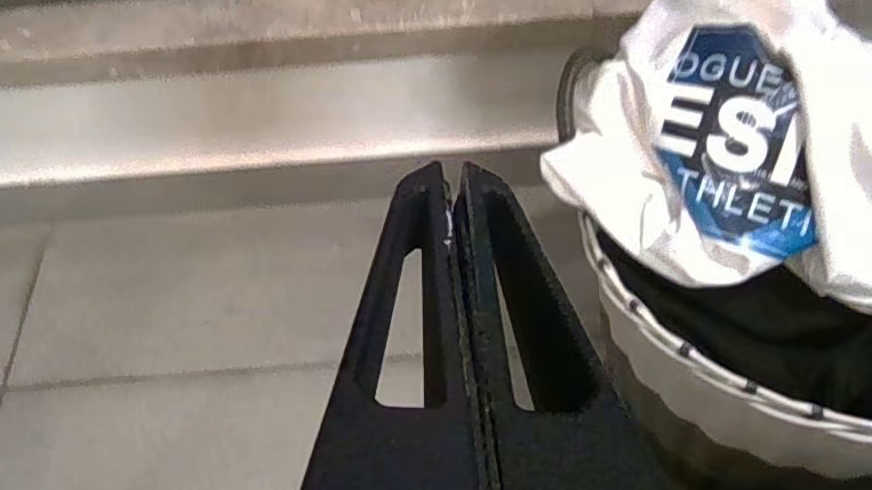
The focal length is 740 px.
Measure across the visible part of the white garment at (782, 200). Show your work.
Physical size ≈ 25.8 cm
Edge pixels: (642, 15), (867, 312)
Apparent size = √((867 − 642)² + (312 − 15)²) = 373 px
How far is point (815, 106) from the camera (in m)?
0.456
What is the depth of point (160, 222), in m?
0.989
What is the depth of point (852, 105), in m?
0.451
